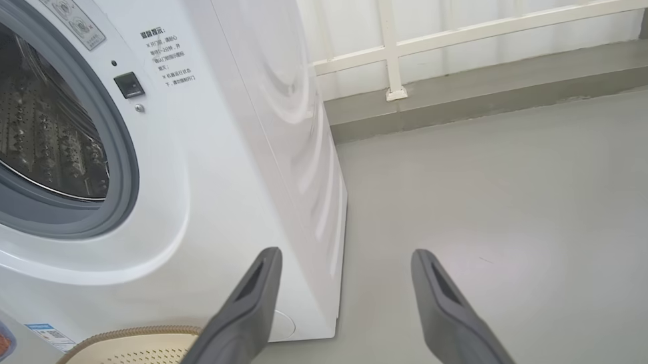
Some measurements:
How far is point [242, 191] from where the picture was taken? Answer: 36.5 centimetres, roughly.
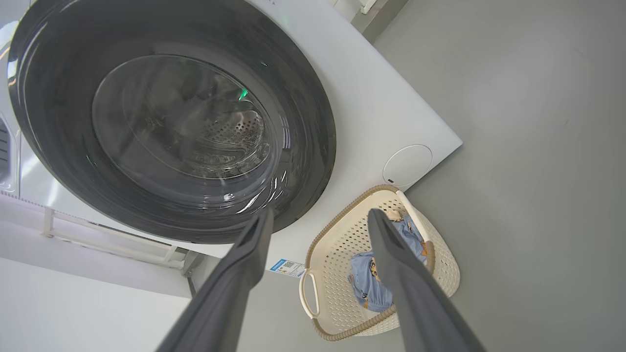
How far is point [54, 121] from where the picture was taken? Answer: 33.0 centimetres, roughly.
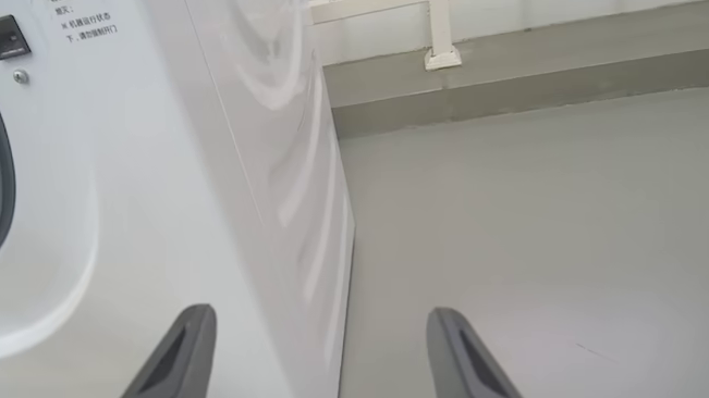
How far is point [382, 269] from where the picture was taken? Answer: 77.3 centimetres, roughly.
